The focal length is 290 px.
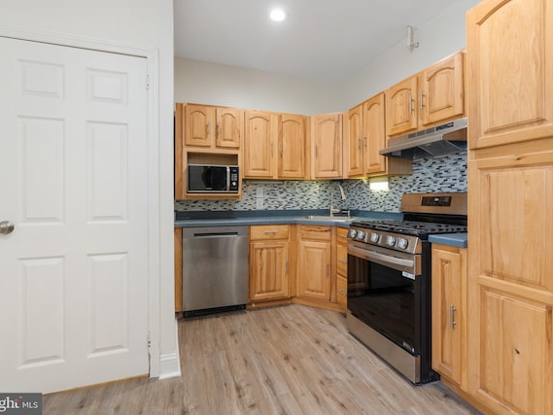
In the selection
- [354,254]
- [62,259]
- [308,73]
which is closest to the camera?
[62,259]

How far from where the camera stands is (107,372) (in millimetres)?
1853

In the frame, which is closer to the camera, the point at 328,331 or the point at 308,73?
the point at 328,331

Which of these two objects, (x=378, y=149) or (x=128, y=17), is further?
(x=378, y=149)

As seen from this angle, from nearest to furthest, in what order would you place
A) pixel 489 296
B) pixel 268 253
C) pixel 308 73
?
1. pixel 489 296
2. pixel 268 253
3. pixel 308 73

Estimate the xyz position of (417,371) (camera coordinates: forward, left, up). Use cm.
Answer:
(177, -86, -100)

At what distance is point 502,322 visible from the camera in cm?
137

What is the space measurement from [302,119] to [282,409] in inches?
113

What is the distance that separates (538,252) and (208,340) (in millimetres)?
2235

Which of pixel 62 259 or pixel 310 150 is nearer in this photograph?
pixel 62 259

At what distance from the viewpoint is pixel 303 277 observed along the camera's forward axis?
3170 millimetres

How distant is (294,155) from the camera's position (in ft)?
11.4

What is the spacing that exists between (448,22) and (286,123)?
5.78 ft

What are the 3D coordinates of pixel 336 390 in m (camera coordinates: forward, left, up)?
(1.74, -0.36, -1.09)

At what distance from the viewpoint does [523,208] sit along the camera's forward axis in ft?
4.16

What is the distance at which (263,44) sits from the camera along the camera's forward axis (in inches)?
120

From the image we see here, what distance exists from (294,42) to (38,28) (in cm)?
212

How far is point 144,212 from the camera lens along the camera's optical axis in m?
1.91

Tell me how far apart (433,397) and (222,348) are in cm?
146

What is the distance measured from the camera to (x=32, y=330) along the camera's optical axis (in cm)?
173

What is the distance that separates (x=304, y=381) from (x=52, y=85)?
91.4 inches

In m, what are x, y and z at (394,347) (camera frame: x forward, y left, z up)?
(1.94, -0.79, -0.94)

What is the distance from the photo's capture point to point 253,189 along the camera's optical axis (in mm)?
3646
